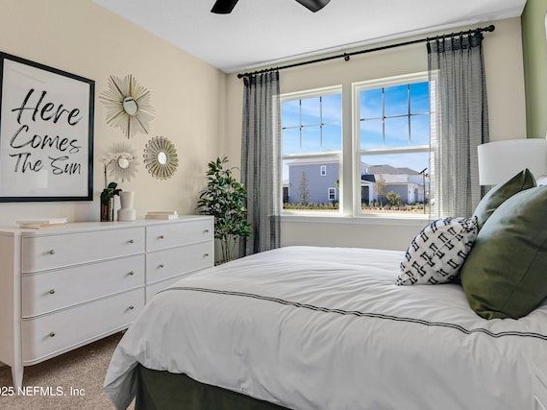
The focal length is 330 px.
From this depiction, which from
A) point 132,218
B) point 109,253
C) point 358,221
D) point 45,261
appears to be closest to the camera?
point 45,261

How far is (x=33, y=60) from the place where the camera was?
7.81 ft

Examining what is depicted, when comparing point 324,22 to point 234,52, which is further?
point 234,52

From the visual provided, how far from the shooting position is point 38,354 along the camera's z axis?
6.32ft

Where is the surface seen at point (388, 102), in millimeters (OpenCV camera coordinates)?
(1241, -1105, 3478)

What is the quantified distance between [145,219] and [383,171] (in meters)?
2.42

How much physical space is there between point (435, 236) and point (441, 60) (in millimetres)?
2536

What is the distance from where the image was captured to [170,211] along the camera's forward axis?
128 inches

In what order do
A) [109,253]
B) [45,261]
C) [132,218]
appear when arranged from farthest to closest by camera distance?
[132,218] > [109,253] > [45,261]

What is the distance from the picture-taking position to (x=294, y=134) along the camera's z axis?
4.01 metres

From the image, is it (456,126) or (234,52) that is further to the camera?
(234,52)

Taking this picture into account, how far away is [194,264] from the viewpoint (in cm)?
308

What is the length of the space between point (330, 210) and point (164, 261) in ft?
6.20

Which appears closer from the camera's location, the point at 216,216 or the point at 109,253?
the point at 109,253

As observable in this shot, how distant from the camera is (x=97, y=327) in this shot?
7.34 ft

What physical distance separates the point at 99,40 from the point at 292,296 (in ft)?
9.28

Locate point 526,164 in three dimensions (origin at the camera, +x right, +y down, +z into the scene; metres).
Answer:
(1.67, -0.27, 2.10)

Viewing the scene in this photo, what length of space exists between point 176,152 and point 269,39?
1531 millimetres

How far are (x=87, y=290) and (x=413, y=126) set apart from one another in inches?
127

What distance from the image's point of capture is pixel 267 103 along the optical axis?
12.8 ft

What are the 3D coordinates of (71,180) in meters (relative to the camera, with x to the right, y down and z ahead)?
(-1.55, -0.19, 2.60)

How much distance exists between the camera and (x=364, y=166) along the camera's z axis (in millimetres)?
3581

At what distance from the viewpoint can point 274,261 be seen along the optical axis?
173cm
